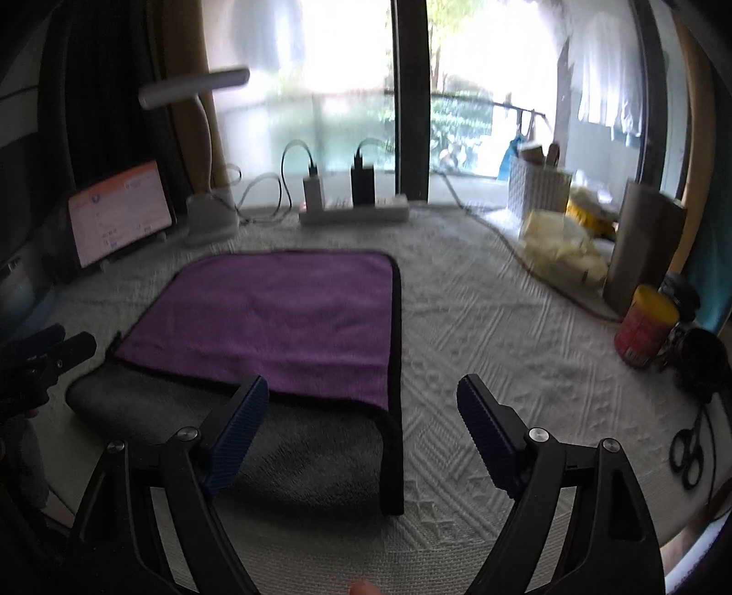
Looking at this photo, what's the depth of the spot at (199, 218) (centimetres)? 44.2 centimetres
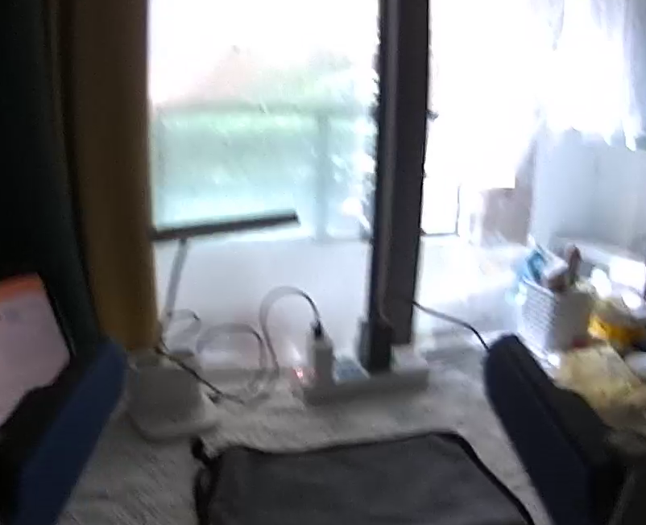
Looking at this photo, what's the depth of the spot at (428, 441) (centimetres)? 55.4 centimetres
